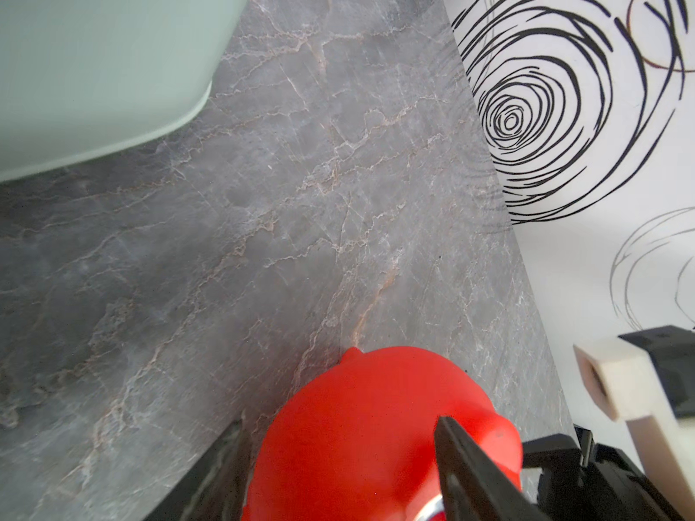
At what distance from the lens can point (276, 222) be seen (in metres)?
0.177

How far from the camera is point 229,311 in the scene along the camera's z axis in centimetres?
15.1

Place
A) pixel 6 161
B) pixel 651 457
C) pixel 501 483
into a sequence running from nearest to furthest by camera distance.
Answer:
pixel 501 483 → pixel 6 161 → pixel 651 457

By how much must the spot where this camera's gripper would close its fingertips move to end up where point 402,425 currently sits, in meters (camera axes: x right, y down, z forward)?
(0.022, 0.004, 0.009)

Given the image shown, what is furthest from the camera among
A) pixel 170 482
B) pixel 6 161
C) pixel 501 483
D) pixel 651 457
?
pixel 651 457

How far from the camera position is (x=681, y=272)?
14.75 inches

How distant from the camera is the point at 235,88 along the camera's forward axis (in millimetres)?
173

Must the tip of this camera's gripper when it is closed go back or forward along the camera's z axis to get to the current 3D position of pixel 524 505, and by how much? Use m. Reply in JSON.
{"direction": "back", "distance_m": 0.034}

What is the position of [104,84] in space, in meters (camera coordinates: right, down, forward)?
(-0.070, -0.047, 0.082)

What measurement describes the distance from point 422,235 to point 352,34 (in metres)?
0.176

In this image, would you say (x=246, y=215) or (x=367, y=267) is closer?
(x=246, y=215)

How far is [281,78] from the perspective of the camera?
0.643 ft

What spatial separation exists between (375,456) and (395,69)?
30.7 cm

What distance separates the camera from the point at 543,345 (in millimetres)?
438

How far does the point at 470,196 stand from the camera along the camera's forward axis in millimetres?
353

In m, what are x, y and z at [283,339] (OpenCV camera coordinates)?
(-0.037, 0.043, 0.169)

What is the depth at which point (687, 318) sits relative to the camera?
38.6 centimetres

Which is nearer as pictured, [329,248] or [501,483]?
[501,483]

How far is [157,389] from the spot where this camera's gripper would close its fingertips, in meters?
0.087

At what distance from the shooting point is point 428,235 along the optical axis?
283mm

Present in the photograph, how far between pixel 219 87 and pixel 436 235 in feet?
0.713

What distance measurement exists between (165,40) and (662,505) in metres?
0.280

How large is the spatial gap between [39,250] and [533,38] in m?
0.530

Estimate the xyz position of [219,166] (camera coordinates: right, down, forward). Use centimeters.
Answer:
(-7.0, -4.8, 15.9)

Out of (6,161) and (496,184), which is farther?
(496,184)

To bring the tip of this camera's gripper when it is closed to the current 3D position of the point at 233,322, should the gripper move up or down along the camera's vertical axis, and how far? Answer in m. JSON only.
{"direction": "up", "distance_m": 0.021}

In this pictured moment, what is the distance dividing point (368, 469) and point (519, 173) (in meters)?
0.480
